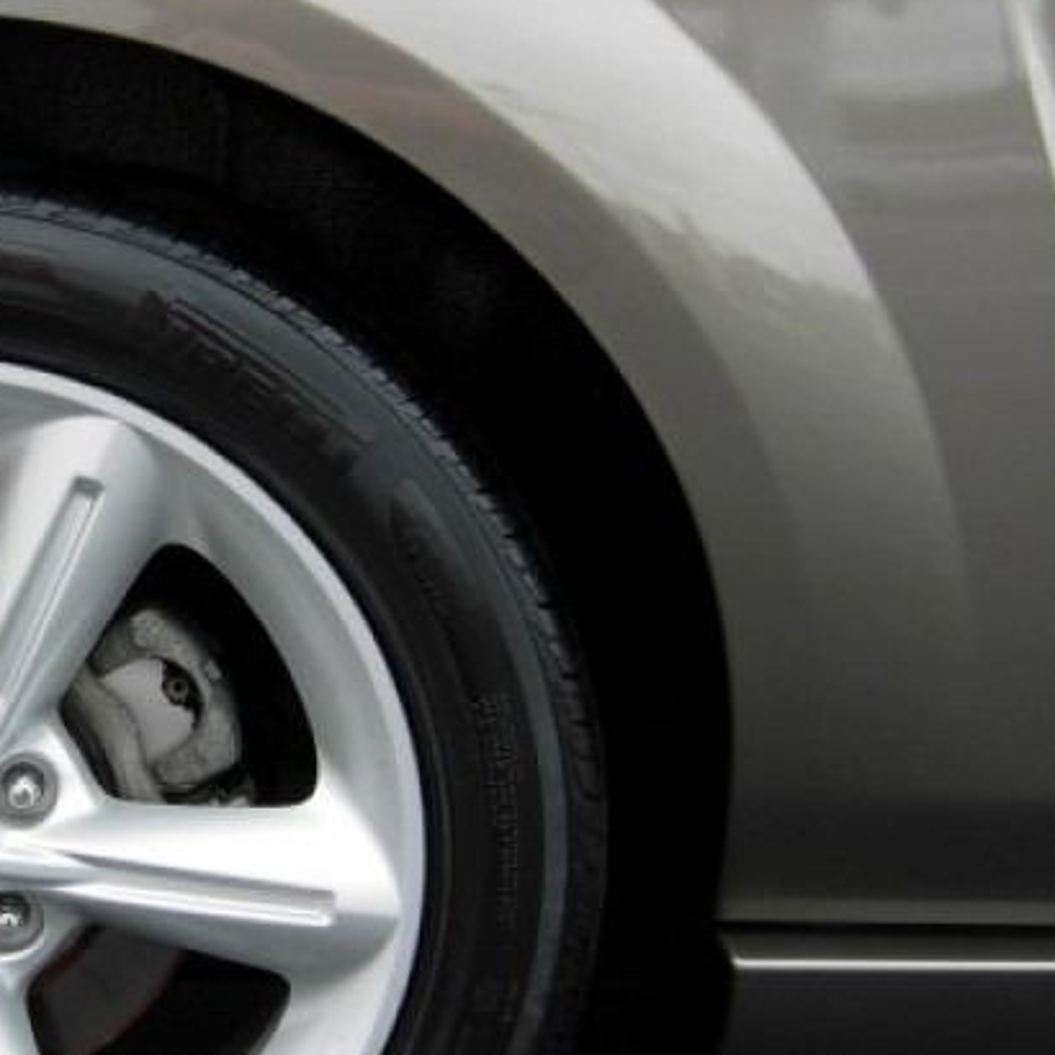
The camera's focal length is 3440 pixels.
Find the depth of the silver brake caliper. No need to be exact.
=> 6 feet
Range to the black tire? No need to be exact.
=> 6 feet
Looking at this photo, what's the depth of point (559, 431)? No need to be exact.
=> 6 feet
Estimate how far point (734, 477) lies from the silver brake caliper near (160, 714) in the physical scene. No need to be exact.
=> 1 foot
How much distance separates the camera from point (734, 477)? No need to be exact.
=> 6 feet
Kindly provide the distance between point (559, 431) and point (340, 899). No need to be exact.
=> 1 foot
